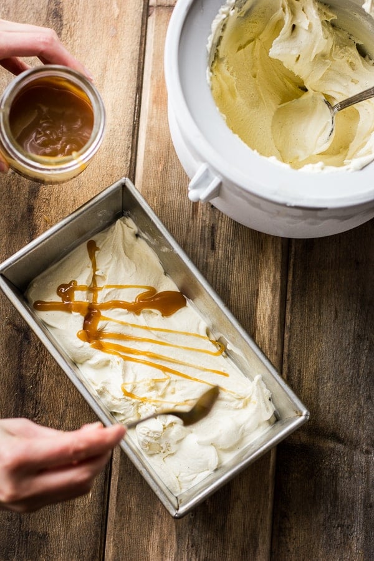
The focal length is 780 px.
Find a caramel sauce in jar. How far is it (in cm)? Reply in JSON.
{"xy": [51, 118], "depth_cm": 61.2}
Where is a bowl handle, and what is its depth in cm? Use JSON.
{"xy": [204, 185], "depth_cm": 56.5}
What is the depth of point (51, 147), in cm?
60.9
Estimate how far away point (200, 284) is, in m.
0.643
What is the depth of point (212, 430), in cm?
65.1
